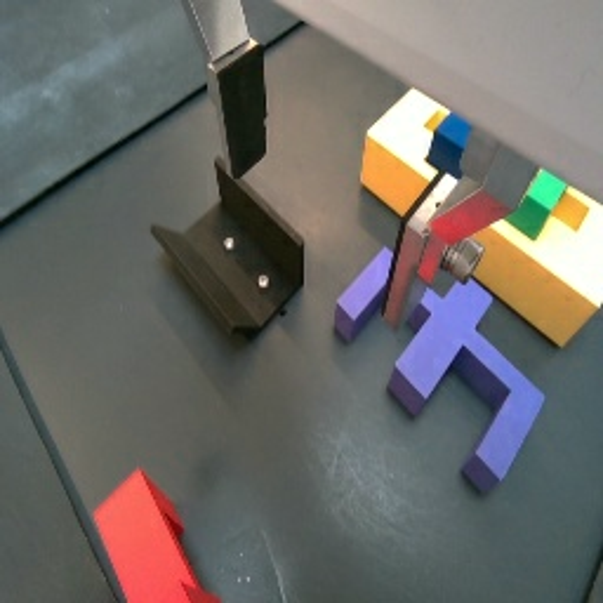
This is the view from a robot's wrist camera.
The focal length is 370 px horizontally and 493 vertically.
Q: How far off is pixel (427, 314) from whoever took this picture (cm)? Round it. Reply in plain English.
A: It's 32 centimeters away.
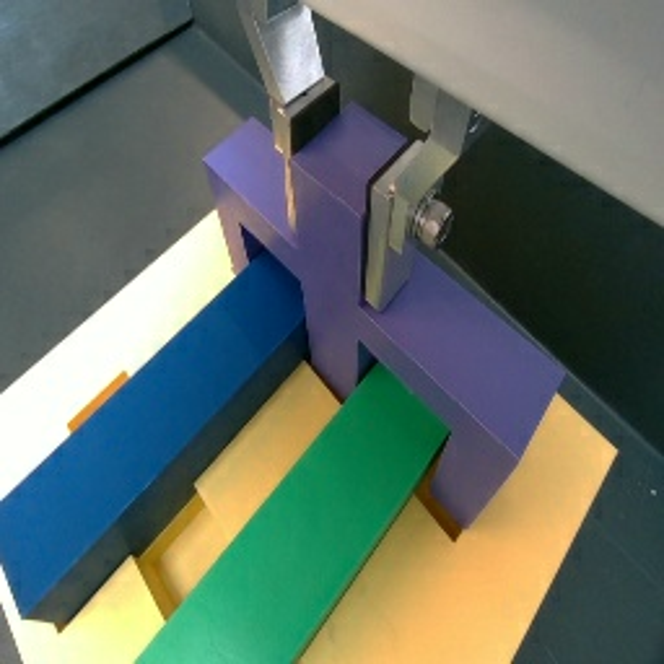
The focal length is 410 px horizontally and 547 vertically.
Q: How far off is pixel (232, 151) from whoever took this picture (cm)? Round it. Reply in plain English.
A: It's 19 centimeters away.
